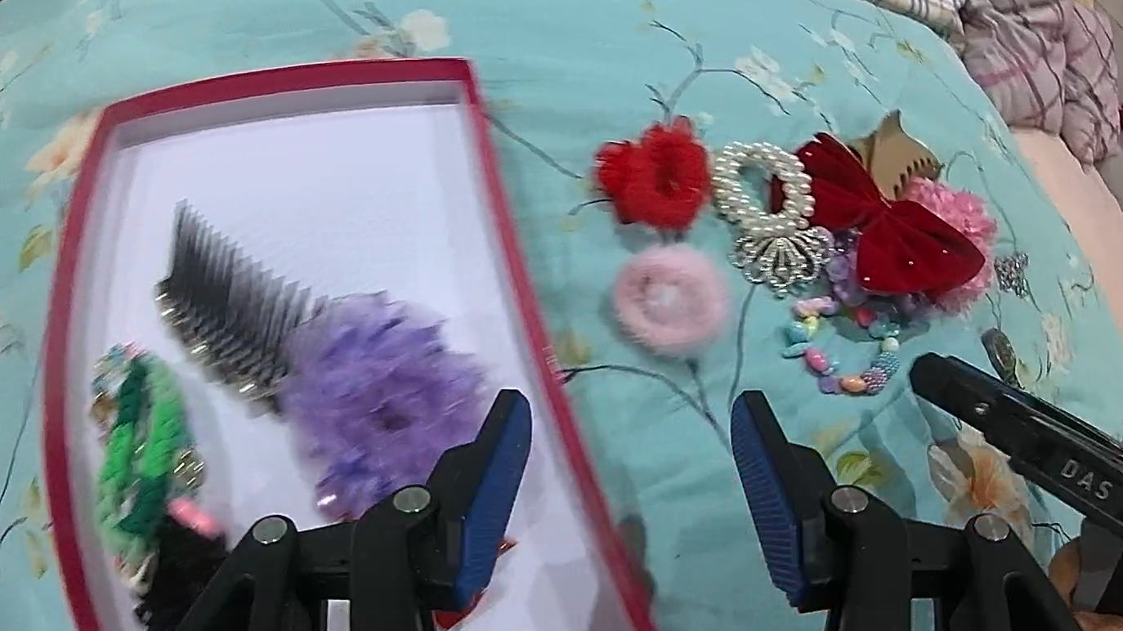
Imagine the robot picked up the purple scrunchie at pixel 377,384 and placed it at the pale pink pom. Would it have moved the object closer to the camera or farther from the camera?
farther
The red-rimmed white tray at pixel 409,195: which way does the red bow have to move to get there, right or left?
left
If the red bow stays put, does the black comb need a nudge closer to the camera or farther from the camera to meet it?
farther
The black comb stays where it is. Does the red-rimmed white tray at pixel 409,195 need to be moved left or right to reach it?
left
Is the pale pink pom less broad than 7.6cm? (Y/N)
Y
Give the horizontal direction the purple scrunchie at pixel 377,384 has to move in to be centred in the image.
right
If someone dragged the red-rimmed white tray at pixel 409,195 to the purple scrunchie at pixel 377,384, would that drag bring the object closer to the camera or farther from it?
closer
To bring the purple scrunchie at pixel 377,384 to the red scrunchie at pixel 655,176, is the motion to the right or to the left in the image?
right
